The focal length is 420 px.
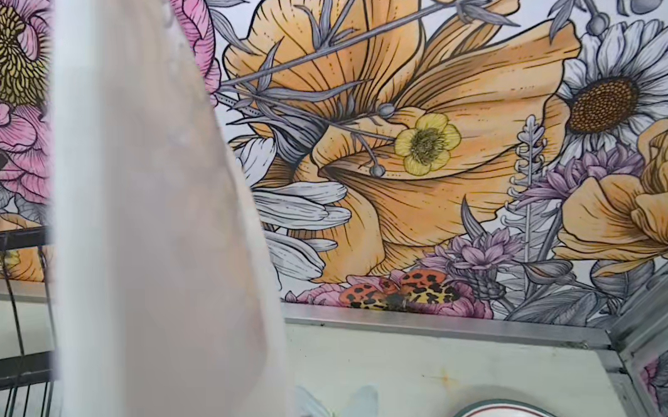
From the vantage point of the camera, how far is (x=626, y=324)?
61.5cm

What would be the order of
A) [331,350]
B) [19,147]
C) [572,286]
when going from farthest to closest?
[572,286] → [331,350] → [19,147]

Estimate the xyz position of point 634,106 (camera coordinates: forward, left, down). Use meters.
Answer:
(0.400, -0.249, -0.082)

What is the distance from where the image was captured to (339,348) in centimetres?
52.8

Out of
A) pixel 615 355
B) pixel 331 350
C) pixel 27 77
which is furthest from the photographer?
pixel 615 355

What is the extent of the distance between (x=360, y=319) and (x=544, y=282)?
230mm

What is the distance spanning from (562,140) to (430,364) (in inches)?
10.92

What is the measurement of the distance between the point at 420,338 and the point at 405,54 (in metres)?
0.34

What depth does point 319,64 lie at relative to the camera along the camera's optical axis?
355mm

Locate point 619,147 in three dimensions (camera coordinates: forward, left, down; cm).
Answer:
(43.0, -25.5, -5.2)

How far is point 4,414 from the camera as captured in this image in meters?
0.39

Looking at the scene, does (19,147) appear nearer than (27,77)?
No

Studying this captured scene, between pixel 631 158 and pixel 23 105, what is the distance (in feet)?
1.88

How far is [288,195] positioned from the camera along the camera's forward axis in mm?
449

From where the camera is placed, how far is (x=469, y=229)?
496 mm

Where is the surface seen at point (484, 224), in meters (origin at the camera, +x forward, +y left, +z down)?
(0.491, -0.158, 0.017)

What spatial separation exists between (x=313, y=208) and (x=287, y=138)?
90mm

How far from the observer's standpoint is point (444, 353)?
1.803 feet

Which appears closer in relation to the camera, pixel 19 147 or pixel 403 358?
pixel 19 147

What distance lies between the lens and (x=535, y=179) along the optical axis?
1.475 ft

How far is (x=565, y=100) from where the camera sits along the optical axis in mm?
392

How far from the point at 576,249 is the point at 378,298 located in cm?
23.3

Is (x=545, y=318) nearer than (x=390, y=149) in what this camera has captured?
No
